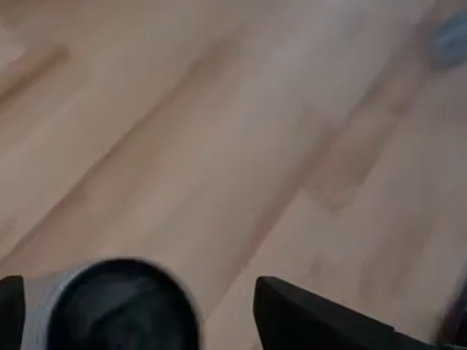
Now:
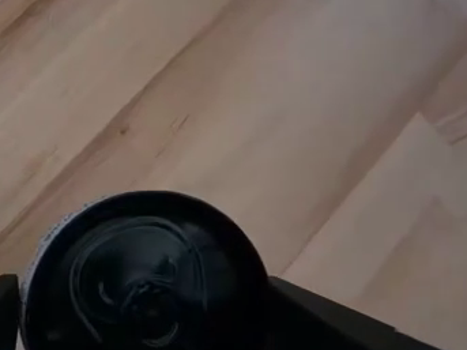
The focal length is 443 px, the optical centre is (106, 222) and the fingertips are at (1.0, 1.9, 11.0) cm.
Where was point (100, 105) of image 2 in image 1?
[62, 176]
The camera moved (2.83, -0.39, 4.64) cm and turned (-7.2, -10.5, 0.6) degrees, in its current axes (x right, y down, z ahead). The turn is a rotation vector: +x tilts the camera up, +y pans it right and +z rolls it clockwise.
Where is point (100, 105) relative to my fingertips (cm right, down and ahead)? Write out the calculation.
Same point in image 1: (62, 176)
Lens distortion: small
With the camera's turn undone = (62, 176) rotated by (7.2, 10.5, -0.6) degrees = (143, 119)
Disparity in x = 143 - 100 = 43 px
Pixels from centre = 143 - 106 = 37 px
Depth = (focal length × move right - pixels from centre × move ahead) / disparity = (443 × 2.83 - 37 × 4.64) / 43 = (1253.69 - 171.68) / 43 = 1082.01 / 43 = 25.2 cm
Right of the camera = (x - centre x) × depth / focal length = (100 - 106) × 25.2 / 443 = -0.3 cm
Down from the camera = (y - centre y) × depth / focal length = (105 - 222) × 25.2 / 443 = -6.7 cm
Offset = (right, down, depth) - fingertips = (-0.3, -6.7, 25.2) - (1.0, 1.9, 11.0) = (-1.3, -8.6, 14.2) cm
Between the fingers? no
